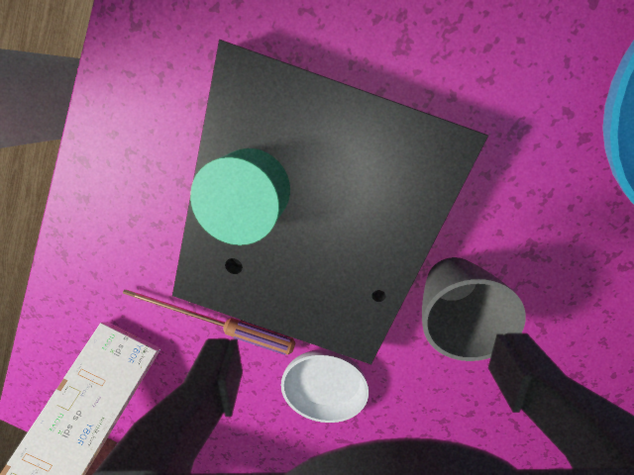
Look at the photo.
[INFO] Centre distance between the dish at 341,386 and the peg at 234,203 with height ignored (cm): 17.2 cm
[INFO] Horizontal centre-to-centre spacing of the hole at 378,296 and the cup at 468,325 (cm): 5.2 cm
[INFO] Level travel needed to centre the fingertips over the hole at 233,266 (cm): 8.8 cm
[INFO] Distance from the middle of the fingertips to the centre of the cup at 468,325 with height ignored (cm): 7.2 cm
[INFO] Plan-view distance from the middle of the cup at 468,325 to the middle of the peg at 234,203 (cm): 14.9 cm
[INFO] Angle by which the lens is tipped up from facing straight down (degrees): 23°
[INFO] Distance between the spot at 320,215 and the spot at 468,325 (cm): 12.2 cm
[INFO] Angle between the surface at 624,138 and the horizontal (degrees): 40°
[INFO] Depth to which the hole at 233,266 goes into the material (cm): 1.4 cm
